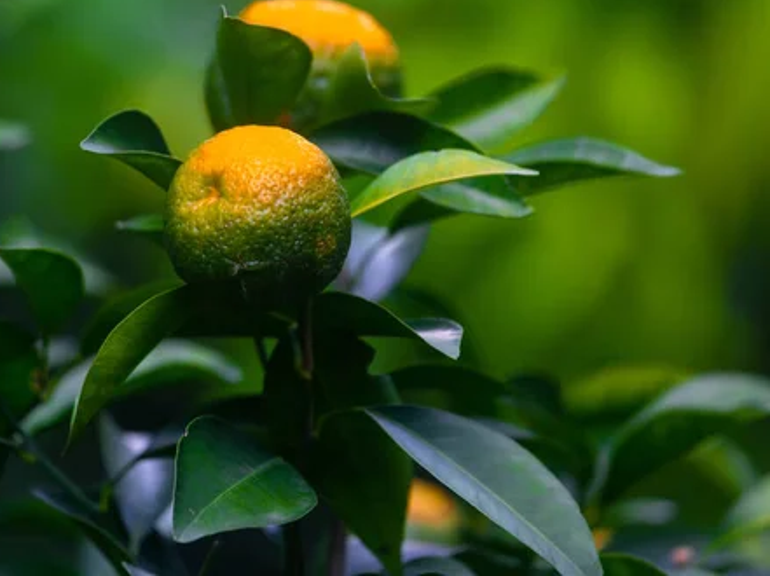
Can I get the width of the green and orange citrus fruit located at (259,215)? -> 4.5 centimetres
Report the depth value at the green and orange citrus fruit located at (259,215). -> 41.6 centimetres
